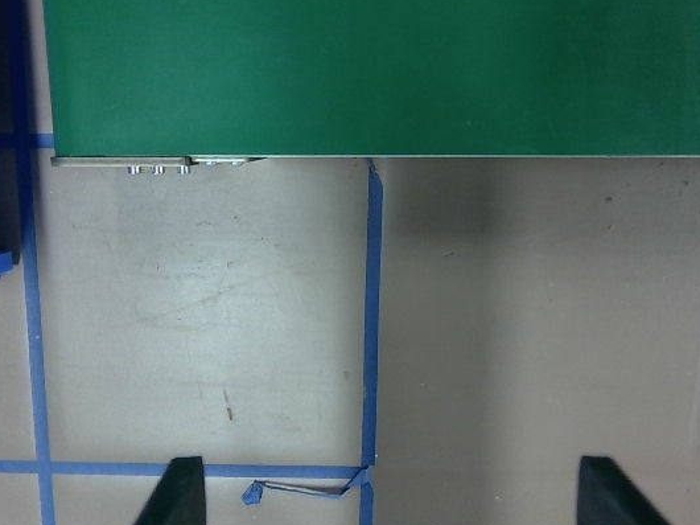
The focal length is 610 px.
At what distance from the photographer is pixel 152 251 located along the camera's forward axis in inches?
16.84

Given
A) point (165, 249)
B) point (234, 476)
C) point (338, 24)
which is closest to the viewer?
point (338, 24)

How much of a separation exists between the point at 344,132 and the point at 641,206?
0.222 metres

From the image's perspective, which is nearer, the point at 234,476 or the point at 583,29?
the point at 583,29

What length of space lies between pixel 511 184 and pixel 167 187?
236 mm

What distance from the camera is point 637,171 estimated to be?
1.370ft

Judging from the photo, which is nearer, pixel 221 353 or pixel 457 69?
pixel 457 69

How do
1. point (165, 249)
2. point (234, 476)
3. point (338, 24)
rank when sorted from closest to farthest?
point (338, 24) < point (165, 249) < point (234, 476)

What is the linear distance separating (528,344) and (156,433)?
27.9 cm

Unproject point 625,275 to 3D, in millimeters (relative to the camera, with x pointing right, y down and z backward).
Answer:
(194, 9, -432)

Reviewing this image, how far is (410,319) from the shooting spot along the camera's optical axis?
437 mm

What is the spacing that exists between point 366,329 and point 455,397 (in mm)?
82

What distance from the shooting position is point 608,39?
337mm

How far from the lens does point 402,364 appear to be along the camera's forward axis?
444 mm

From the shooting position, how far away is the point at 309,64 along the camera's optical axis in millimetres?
337

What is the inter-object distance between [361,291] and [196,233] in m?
0.122

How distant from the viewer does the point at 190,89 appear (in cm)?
33.9

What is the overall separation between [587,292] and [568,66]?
16.8cm

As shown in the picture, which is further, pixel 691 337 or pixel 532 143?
pixel 691 337

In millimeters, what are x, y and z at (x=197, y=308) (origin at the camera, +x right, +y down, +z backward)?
(-108, 33, -436)

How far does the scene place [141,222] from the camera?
42.4cm

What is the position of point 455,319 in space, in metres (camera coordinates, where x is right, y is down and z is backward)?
(0.075, 0.040, -0.438)

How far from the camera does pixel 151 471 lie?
1.504 feet
